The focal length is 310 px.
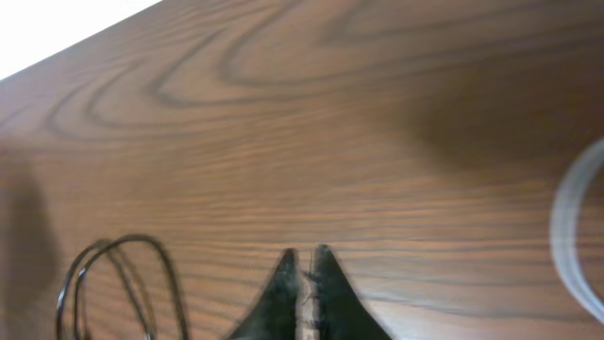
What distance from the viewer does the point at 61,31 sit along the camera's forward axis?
0.373 meters

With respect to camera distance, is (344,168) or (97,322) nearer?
(344,168)

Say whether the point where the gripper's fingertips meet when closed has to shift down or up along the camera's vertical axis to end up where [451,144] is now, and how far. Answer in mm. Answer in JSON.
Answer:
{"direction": "up", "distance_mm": 50}

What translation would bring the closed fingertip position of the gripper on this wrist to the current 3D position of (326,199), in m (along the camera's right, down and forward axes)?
(0.020, -0.012, 0.128)

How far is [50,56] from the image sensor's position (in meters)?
0.426

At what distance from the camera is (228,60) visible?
28.1 cm

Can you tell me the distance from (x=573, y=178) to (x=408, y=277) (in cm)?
10.5

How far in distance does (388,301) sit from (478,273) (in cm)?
5.6

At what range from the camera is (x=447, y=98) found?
19.7 centimetres

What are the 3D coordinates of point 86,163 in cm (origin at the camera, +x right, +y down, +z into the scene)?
(-24.8, -0.6, 35.3)

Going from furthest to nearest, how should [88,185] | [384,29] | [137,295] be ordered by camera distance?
[88,185], [137,295], [384,29]

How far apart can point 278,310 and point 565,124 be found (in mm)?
192

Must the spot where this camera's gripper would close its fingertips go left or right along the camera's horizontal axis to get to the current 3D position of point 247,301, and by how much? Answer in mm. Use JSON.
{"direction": "left", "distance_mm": 40}

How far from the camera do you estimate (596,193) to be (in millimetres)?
159

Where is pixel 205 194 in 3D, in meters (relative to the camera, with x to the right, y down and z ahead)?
(-0.083, 0.022, 0.271)

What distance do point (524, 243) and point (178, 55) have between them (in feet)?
1.073

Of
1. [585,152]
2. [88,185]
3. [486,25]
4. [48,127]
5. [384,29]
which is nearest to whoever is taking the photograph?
[585,152]

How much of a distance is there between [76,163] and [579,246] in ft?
1.513

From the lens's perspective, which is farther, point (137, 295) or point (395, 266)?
point (137, 295)

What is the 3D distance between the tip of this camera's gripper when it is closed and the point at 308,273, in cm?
13.2

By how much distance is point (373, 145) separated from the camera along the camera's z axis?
21.3 cm

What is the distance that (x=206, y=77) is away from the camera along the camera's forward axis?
291mm

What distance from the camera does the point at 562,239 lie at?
0.532 ft

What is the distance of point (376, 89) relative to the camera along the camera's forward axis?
0.218 metres

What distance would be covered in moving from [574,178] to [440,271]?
0.288ft

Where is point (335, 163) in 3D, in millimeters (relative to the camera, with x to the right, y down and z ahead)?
(26, -3, 223)

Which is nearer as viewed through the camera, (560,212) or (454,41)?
(560,212)
